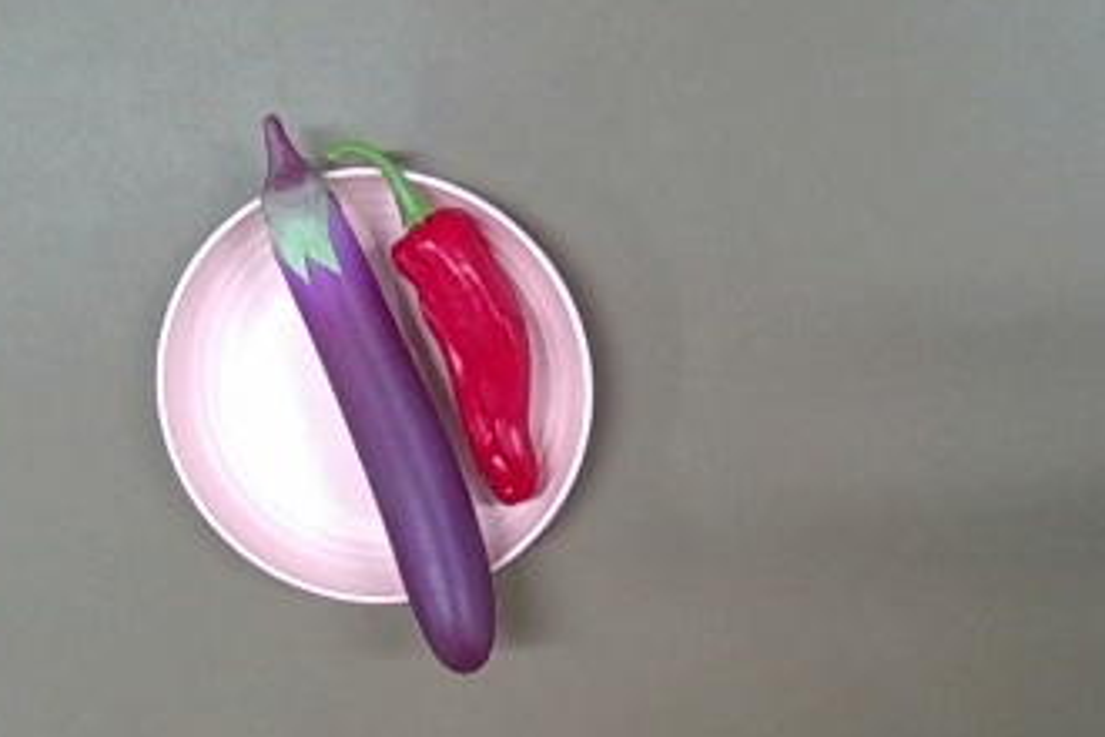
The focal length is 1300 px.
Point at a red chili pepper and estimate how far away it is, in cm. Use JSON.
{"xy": [473, 343], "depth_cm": 56.1}
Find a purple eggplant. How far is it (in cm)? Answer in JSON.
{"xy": [383, 407], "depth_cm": 55.1}
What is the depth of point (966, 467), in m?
0.60
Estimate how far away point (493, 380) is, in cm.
56.6
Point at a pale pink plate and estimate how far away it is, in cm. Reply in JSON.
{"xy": [249, 400], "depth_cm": 60.2}
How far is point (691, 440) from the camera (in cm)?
60.9
